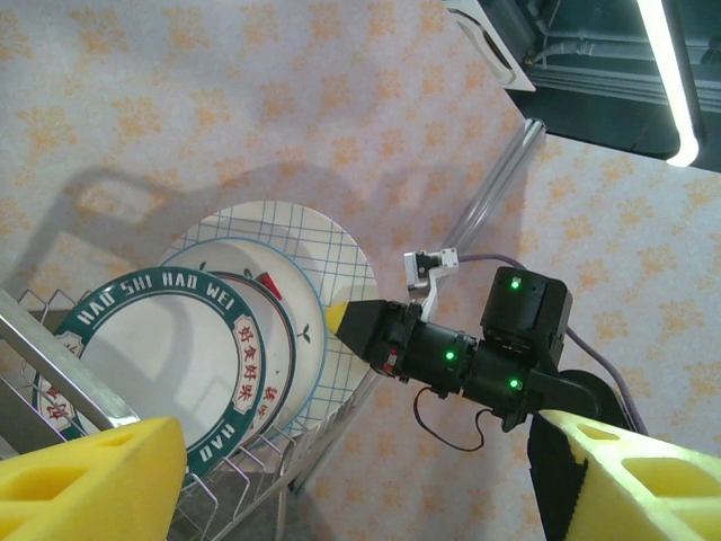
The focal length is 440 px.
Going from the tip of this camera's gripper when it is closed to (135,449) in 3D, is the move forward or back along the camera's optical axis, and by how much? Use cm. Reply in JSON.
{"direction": "back", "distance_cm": 1.8}

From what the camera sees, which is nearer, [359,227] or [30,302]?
[30,302]

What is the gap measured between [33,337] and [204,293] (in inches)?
5.16

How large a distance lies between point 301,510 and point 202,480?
78.8cm

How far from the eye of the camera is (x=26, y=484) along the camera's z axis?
7.0cm

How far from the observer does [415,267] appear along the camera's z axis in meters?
0.43

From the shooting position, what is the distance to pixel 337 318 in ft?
1.39

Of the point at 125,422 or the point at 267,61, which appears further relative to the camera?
the point at 267,61

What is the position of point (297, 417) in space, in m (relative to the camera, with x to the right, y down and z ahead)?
(-0.051, 0.131, 0.396)

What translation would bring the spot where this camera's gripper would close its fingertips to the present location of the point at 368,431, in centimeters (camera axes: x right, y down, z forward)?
(2.9, 30.8, 85.6)

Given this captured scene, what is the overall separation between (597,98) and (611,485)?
3.89 meters

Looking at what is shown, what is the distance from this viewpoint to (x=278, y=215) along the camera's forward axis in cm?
48.3

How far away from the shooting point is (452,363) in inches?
15.37

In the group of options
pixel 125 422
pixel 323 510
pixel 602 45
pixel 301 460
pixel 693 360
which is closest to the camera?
pixel 125 422

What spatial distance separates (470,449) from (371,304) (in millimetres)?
509

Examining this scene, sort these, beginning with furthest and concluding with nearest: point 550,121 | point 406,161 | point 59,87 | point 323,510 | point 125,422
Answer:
point 550,121
point 323,510
point 406,161
point 59,87
point 125,422

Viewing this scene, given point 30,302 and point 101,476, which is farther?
point 30,302

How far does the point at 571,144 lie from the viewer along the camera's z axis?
853mm

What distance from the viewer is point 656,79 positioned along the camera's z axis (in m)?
2.74

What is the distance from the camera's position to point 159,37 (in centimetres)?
52.1

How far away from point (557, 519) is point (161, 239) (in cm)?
63.4

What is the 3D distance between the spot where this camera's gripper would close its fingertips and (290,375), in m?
0.31

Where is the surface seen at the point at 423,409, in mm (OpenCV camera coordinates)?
(136, 275, 882)

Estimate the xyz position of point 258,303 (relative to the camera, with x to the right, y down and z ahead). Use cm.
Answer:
(-9.1, 3.0, 41.8)

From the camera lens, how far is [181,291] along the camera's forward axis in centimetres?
37.4

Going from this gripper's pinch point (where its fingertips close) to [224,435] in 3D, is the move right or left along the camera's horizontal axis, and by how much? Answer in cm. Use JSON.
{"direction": "left", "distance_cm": 9.8}

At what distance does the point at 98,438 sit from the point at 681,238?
816mm
